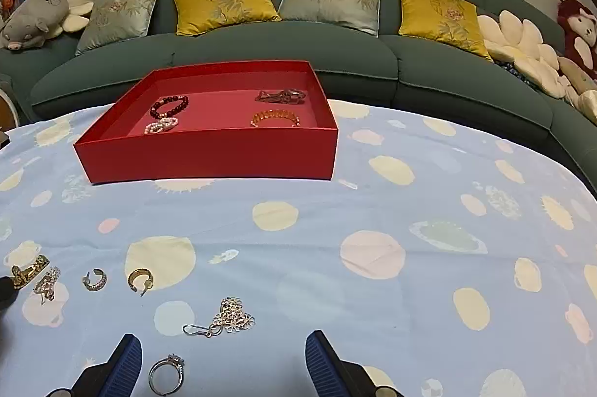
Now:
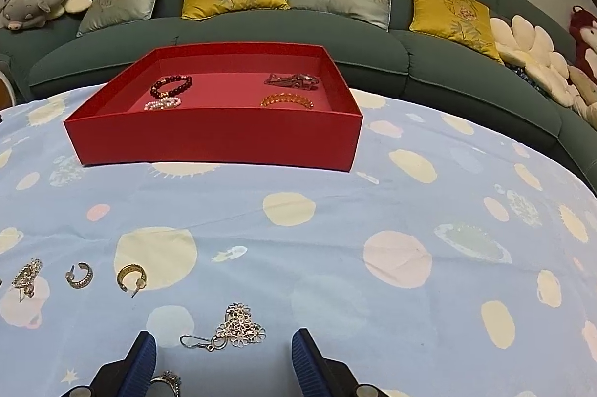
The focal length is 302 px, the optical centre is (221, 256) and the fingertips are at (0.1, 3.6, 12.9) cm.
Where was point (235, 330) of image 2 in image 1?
[228, 319]
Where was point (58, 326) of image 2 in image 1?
[77, 324]
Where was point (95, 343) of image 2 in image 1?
[110, 335]
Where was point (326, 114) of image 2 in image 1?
[307, 130]
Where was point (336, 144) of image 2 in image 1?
[317, 156]
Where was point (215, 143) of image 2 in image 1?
[210, 161]
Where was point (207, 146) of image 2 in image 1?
[203, 164]
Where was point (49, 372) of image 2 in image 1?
[69, 364]
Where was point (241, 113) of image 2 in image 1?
[233, 134]
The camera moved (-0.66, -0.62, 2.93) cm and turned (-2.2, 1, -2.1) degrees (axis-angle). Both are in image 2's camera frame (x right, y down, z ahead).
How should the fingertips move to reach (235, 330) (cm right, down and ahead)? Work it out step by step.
Same point in image 1: (228, 319)
Lens distortion: small
With the camera's turn undone = (228, 319) rotated by (2.2, -1, 2.1) degrees = (221, 307)
Disparity in y = 307 - 330 = -23 px
Pixels from centre = 307 - 256 = 51 px
Depth = (focal length · move down - pixels from centre · move ahead) / disparity = (302 · (-0.62) - 51 · 2.93) / (-23) = (-187.24 - 149.43) / (-23) = -336.67 / (-23) = 14.6 cm
Right of the camera = (x - centre x) · depth / focal length = (235 - 221) · 14.6 / 302 = 0.7 cm
Down from the camera = (y - centre y) · depth / focal length = (330 - 256) · 14.6 / 302 = 3.6 cm
Offset = (right, down, depth) - fingertips = (0.7, 3.6, 14.6) - (0.1, 3.6, 12.9) = (0.6, 0.0, 1.7) cm
Would the fingertips close on that exact spot? no
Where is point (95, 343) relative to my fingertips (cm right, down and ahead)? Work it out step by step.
Same point in image 1: (110, 335)
Lens distortion: noticeable, but triangulation still works here
With the camera's turn undone = (110, 335) rotated by (2.2, -1, 2.1) degrees = (102, 319)
Disparity in y = 319 - 343 = -24 px
Pixels from centre = 319 - 256 = 63 px
Depth = (focal length · move down - pixels from centre · move ahead) / disparity = (302 · (-0.62) - 63 · 2.93) / (-24) = (-187.24 - 184.59) / (-24) = -371.83 / (-24) = 15.5 cm
Right of the camera ≈ -7.1 cm
Down from the camera ≈ 4.9 cm
Offset = (right, down, depth) - fingertips = (-7.1, 4.9, 15.5) - (0.1, 3.6, 12.9) = (-7.2, 1.3, 2.6) cm
Would the fingertips close on that exact spot? no
